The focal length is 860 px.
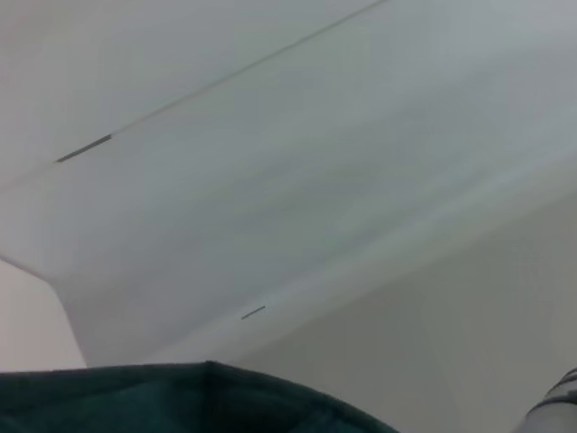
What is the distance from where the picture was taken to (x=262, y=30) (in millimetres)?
575

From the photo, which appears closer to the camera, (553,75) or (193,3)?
(193,3)

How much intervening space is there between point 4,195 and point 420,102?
1.246ft

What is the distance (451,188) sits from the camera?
1107mm

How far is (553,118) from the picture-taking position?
102.2 cm

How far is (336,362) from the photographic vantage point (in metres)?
1.480

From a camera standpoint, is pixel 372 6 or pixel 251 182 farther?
pixel 251 182

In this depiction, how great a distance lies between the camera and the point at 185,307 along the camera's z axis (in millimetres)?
1092

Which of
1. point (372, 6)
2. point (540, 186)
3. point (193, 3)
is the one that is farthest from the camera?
point (540, 186)

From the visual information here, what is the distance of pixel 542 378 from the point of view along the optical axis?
1427 mm

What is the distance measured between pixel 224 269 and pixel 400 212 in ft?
0.814

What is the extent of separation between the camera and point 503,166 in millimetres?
1120

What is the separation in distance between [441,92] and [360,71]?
5.54 inches

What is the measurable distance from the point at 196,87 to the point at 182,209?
0.215 meters

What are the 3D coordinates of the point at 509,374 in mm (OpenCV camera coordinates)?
(369, 263, 1437)

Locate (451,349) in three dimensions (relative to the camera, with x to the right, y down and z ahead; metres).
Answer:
(0.275, 0.225, 1.455)

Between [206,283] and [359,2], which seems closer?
[359,2]

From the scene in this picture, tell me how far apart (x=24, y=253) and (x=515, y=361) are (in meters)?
0.939

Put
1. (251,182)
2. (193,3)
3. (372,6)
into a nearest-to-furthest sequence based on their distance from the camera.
(193,3), (372,6), (251,182)

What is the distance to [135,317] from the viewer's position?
3.418 ft

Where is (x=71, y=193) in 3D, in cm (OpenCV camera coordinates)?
(-16.9, -1.8, 68.3)

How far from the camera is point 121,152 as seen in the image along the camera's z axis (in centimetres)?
65.1

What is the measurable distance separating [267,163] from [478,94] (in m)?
0.228
